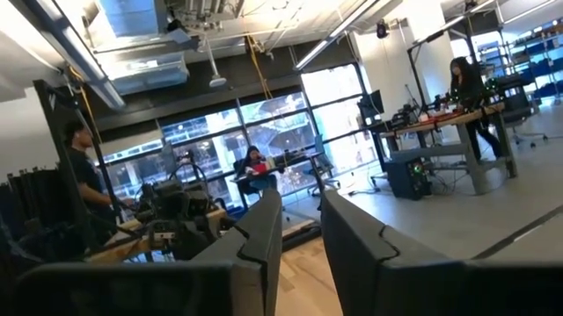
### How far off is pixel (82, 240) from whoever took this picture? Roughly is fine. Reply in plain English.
Around 1.7 meters.

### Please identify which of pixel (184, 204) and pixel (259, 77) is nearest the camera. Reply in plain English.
Should be pixel (184, 204).

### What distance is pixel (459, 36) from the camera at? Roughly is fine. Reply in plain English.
The depth is 4.3 meters.

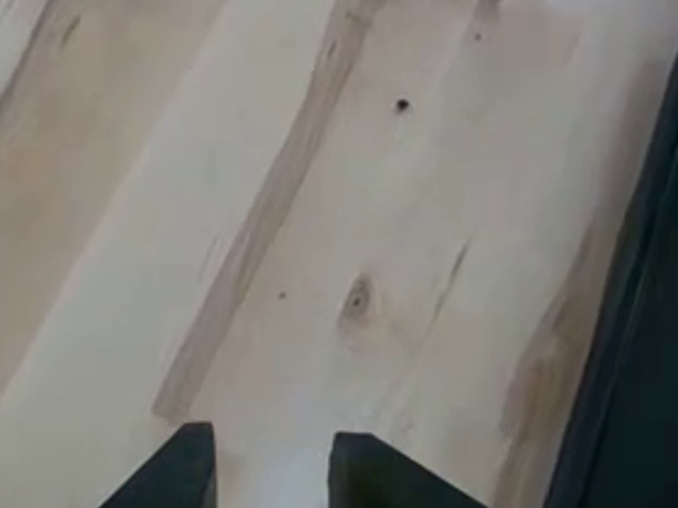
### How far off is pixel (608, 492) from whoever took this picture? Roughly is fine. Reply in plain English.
Around 0.3 meters.

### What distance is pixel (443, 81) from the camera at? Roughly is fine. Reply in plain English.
The depth is 0.3 meters.

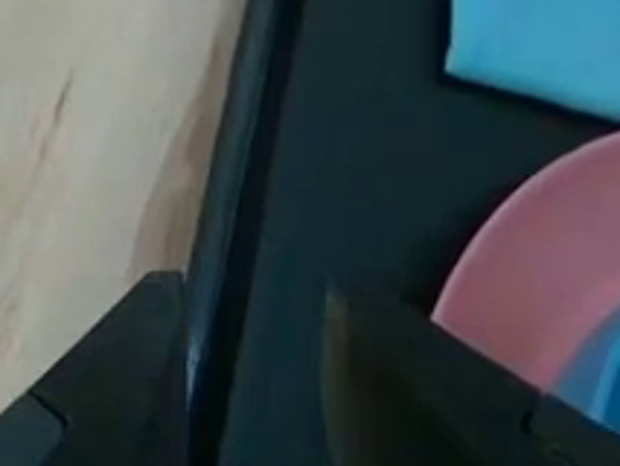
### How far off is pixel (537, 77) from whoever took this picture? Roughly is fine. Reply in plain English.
Around 0.3 meters.

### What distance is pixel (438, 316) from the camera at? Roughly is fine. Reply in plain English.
The depth is 0.3 meters.

